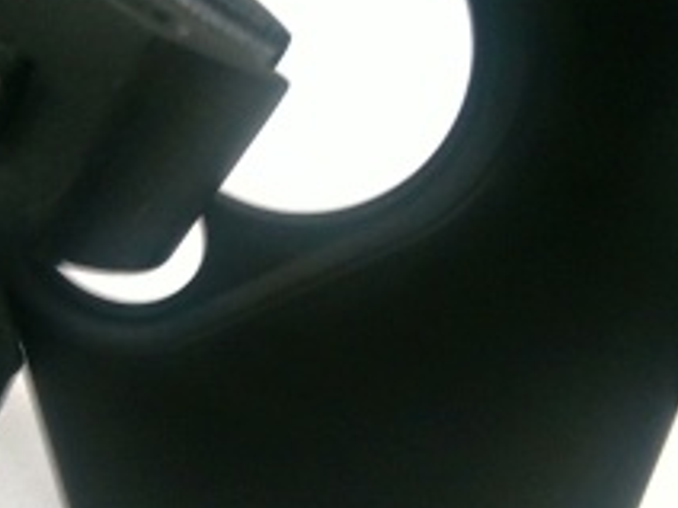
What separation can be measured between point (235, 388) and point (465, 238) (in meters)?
0.031

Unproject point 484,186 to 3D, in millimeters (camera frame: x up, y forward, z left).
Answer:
(7, 70, -14)

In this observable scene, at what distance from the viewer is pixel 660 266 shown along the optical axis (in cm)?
7.4

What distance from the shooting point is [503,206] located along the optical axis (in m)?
0.071

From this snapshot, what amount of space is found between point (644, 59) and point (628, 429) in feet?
0.138

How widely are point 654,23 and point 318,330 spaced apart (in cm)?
4.4

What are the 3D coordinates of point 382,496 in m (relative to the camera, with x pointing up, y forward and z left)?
(-0.030, 0.086, -0.005)

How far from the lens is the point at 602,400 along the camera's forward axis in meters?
0.081

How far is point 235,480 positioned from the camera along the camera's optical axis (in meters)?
0.086

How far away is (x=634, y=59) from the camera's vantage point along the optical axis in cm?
6.5

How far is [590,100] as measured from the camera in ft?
0.219

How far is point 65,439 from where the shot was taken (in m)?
0.085

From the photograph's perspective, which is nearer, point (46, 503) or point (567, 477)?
point (567, 477)

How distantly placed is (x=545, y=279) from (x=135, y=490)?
0.183 ft

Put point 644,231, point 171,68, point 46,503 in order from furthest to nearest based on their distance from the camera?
point 46,503, point 644,231, point 171,68

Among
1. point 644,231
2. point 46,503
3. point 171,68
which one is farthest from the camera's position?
point 46,503

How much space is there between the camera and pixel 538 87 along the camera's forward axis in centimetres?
6.6

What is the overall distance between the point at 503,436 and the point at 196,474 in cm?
3.7

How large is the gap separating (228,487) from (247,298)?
0.027 meters

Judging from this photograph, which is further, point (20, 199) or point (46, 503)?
point (46, 503)

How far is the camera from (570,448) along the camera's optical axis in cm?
8.4

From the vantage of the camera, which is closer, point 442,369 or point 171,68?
point 171,68

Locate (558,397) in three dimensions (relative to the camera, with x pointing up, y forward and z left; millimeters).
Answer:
(-16, 81, -24)
